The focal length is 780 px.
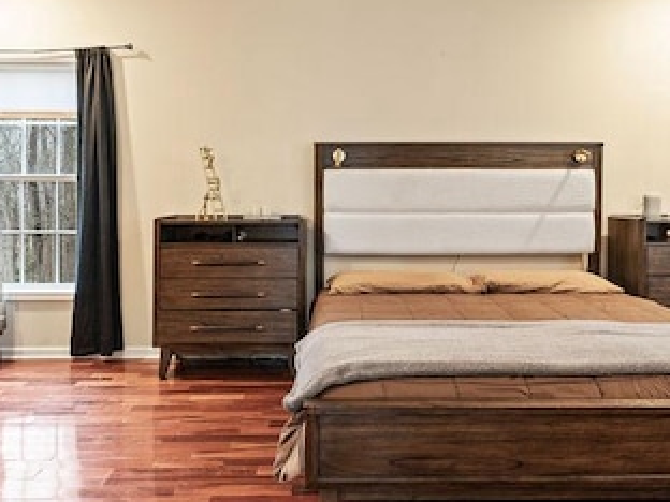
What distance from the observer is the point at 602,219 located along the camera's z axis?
541cm

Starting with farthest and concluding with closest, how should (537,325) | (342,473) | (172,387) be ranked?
(172,387), (537,325), (342,473)

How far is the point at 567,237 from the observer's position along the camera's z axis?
5.29 meters

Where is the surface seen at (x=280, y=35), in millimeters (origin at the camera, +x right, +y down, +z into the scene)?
(-379, -1500, 5356)

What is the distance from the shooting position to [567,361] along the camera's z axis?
111 inches

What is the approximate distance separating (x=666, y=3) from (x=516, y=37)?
3.56ft

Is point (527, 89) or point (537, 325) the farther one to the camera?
point (527, 89)

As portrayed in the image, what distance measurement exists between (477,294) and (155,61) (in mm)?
2702

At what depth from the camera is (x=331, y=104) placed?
17.7ft

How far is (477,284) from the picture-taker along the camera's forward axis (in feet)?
16.0

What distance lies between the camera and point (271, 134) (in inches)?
212

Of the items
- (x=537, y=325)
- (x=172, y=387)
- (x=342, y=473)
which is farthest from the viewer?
(x=172, y=387)

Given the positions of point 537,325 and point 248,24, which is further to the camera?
point 248,24

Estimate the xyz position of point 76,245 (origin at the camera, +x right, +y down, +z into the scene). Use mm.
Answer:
(-1823, -45, 5542)

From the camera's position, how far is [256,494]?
3.08 meters

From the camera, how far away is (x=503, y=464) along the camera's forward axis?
2646mm

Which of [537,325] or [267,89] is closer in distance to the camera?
[537,325]

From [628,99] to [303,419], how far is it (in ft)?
12.4

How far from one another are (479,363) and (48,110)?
3948 mm

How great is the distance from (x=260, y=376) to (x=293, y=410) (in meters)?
2.28

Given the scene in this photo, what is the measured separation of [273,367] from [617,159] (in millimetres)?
2770

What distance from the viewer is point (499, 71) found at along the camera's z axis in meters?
5.37

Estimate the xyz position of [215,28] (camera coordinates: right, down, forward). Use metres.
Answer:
(-0.82, -1.54, 5.35)
